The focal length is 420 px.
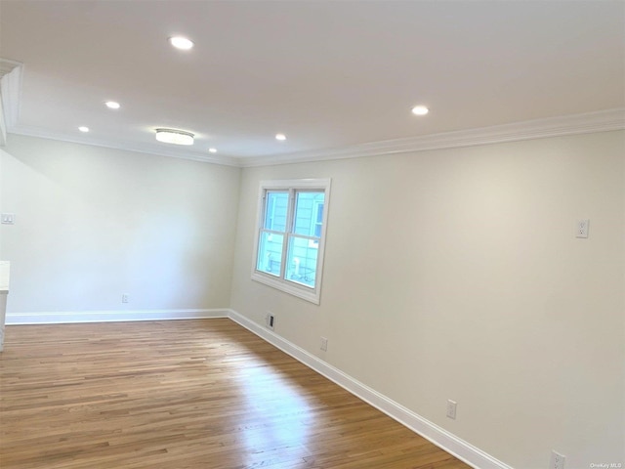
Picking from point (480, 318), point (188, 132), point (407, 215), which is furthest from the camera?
point (188, 132)

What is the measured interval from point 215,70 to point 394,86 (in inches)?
38.3

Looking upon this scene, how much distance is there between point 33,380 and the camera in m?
3.65

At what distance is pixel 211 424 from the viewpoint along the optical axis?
10.5 feet

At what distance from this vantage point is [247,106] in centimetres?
301

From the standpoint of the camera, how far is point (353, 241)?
167 inches

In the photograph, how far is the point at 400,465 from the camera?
287cm

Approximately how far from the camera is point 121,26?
1836 mm

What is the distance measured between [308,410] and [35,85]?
3.22 metres

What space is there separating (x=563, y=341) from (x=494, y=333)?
0.46m

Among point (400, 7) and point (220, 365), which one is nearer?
point (400, 7)

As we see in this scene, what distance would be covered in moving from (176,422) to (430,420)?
1946 mm

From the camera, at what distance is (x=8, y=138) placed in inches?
193

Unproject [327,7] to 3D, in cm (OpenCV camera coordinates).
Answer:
(5, -80, 149)

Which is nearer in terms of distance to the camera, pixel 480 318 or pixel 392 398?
pixel 480 318

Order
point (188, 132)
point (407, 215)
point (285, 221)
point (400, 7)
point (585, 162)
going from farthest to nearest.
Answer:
point (285, 221), point (188, 132), point (407, 215), point (585, 162), point (400, 7)

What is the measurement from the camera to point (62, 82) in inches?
111

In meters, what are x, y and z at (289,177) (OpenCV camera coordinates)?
(-0.29, -0.72, 5.34)

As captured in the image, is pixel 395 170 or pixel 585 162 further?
pixel 395 170

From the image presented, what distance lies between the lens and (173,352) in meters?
4.75

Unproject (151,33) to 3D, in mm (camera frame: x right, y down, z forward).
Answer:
(-714, -892, 1882)

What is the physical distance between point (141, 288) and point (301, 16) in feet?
16.8

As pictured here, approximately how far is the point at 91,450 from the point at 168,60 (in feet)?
7.96
